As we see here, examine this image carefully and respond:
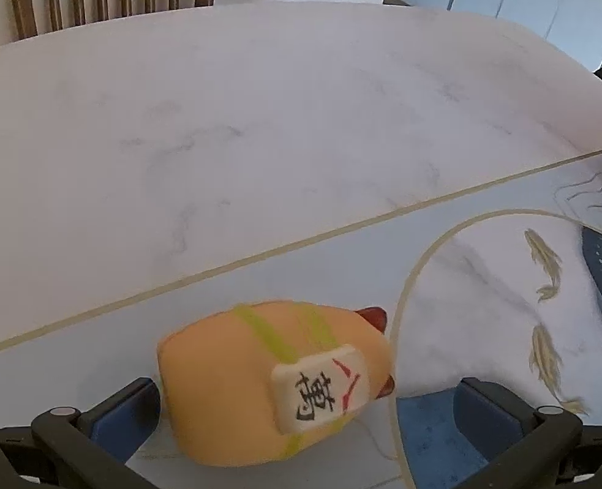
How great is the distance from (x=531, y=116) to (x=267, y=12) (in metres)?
0.260

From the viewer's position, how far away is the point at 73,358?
156 millimetres

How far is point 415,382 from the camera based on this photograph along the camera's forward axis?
0.172 m

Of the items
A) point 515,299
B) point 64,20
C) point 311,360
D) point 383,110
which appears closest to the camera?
point 311,360

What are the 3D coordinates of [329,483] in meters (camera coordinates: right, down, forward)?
(0.010, 0.081, 0.141)

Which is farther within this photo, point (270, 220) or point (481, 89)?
point (481, 89)

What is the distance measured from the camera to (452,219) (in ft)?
0.792

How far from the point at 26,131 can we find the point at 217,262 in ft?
0.528

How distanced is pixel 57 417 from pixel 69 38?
35.1cm

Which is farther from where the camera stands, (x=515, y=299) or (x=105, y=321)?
(x=515, y=299)

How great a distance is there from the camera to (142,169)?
23.1 centimetres

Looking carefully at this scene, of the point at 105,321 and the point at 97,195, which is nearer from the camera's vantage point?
the point at 105,321

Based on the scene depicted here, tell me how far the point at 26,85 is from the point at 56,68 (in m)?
0.029

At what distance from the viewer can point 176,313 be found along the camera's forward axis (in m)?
0.177

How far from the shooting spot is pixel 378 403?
16.4 centimetres

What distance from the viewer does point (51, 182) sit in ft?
0.707

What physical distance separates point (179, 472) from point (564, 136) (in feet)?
1.252

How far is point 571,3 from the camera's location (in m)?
1.662

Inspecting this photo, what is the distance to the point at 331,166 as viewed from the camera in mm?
254

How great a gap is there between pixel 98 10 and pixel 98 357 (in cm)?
95.8

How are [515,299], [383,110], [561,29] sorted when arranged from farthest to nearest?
1. [561,29]
2. [383,110]
3. [515,299]

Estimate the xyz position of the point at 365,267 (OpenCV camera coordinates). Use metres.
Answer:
(0.029, 0.010, 0.208)

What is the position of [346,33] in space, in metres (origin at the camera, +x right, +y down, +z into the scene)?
(0.041, -0.195, 0.393)
